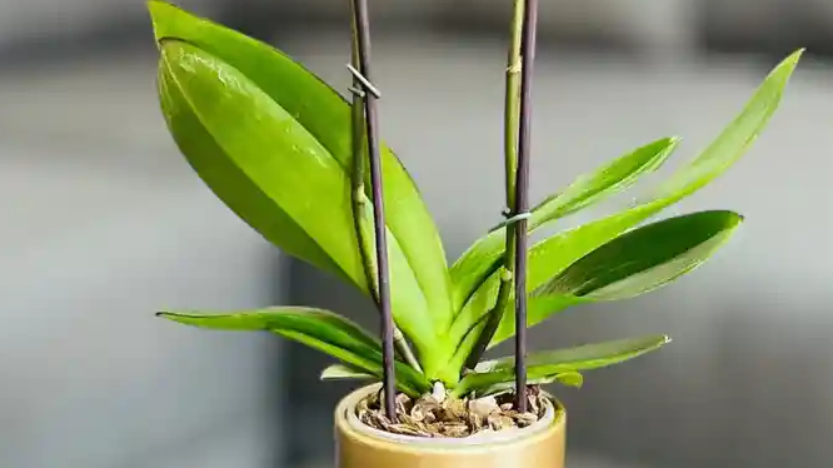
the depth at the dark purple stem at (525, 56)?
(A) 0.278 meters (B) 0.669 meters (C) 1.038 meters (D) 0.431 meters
C

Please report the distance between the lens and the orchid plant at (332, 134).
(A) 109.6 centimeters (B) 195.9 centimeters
A

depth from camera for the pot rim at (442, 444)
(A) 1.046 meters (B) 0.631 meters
A

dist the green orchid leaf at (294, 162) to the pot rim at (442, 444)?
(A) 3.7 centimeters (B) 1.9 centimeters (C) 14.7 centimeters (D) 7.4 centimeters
C

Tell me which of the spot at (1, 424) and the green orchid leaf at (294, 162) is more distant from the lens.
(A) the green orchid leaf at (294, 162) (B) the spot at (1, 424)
B

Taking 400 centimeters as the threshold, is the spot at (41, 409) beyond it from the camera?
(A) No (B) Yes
A

